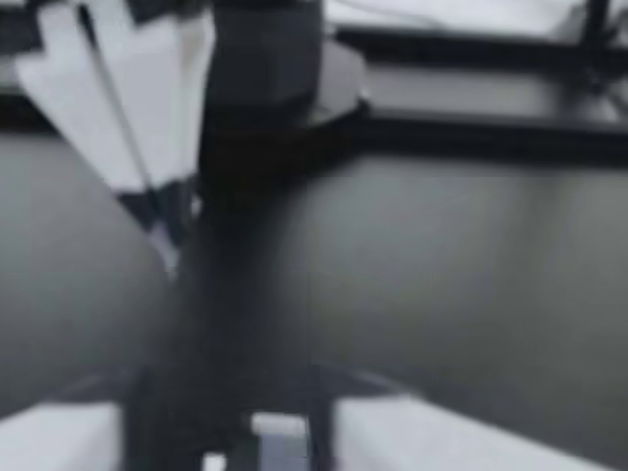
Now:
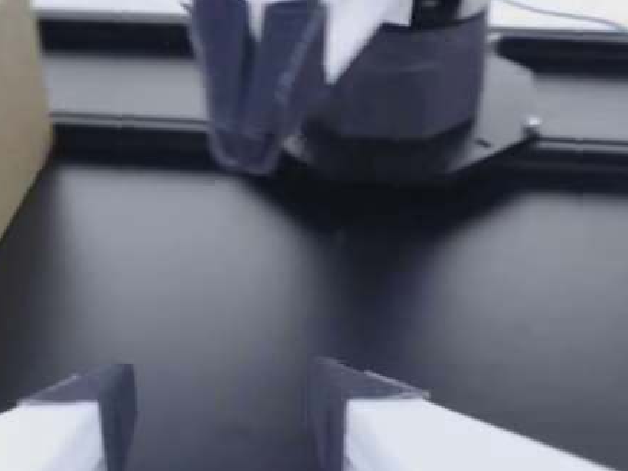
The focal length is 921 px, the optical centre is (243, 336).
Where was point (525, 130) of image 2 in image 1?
[358, 100]
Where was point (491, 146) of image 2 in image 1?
[330, 112]
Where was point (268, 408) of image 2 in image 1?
[148, 321]
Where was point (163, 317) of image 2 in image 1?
[49, 254]
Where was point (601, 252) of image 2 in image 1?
[424, 198]
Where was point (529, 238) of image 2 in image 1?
[365, 188]
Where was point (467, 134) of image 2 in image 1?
[309, 103]
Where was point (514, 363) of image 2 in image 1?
[355, 281]
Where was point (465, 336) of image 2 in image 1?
[314, 262]
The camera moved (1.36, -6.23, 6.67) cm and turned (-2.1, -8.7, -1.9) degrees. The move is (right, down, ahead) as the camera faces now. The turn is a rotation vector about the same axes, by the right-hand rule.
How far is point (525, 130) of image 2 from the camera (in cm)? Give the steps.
Same point in image 1: (358, 100)
Lens distortion: small
Without the rotation = (358, 100) rotated by (2.1, 8.7, 1.9) degrees = (515, 62)
Parallax in y = 62 - 130 = -68 px
Pixels from centre = 62 - 336 = -274 px
Depth = (focal length × move down - pixels from centre × move ahead) / parallax = (921 × (-6.23) - (-274) × 6.67) / (-68) = (-5737.83 - (-1827.58)) / (-68) = -3910.25 / (-68) = 57.5 cm
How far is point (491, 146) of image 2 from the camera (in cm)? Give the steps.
Same point in image 1: (330, 112)
Lens distortion: small
Without the rotation = (330, 112) rotated by (2.1, 8.7, 1.9) degrees = (484, 75)
Parallax in y = 75 - 146 = -71 px
Pixels from centre = 75 - 336 = -261 px
Depth = (focal length × move down - pixels from centre × move ahead) / parallax = (921 × (-6.23) - (-261) × 6.67) / (-71) = (-5737.83 - (-1740.87)) / (-71) = -3996.96 / (-71) = 56.3 cm
